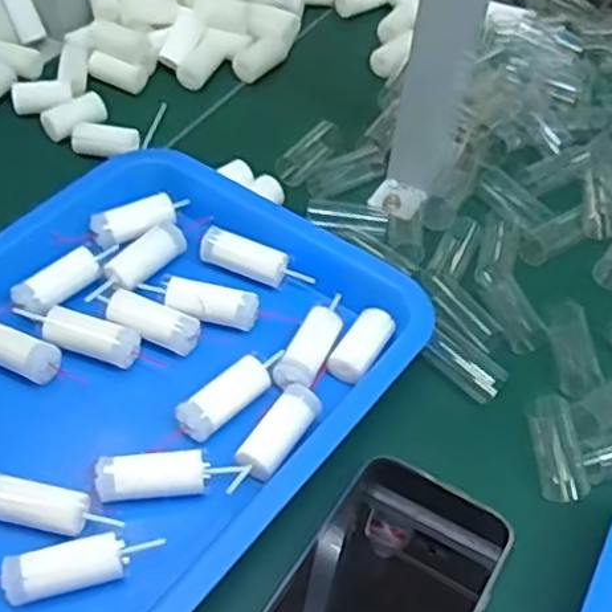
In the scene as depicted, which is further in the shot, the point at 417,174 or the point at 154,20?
the point at 154,20

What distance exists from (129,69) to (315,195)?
178 millimetres

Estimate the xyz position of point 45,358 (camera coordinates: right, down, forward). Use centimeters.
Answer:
(-13.2, 2.7, 38.0)

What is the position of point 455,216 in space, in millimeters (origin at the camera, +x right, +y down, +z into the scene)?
(89, -52, 474)

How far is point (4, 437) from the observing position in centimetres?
37.3

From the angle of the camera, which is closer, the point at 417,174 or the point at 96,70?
the point at 417,174

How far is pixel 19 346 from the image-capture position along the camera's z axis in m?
0.376

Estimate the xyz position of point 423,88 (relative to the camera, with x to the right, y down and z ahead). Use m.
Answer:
(0.066, -0.123, 0.460)

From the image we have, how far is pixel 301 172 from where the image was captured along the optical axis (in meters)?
0.502

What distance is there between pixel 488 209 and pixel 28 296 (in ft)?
0.902

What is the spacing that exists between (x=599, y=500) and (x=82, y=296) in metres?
0.283

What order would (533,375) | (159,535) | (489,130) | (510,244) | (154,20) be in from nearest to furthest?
(159,535)
(533,375)
(510,244)
(489,130)
(154,20)

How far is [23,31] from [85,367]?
32.4 cm

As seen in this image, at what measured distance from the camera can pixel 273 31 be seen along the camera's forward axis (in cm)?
60.1

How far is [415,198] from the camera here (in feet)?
1.644

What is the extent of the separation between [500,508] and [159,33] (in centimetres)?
42.2

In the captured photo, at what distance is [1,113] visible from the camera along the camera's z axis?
1.806 ft

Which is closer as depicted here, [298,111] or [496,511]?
[496,511]

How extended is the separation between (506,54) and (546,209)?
13.7cm

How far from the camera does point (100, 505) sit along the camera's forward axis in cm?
33.4

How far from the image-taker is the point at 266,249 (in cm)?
44.2

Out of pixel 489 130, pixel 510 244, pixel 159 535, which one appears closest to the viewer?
pixel 159 535

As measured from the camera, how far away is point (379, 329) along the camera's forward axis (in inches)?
16.05
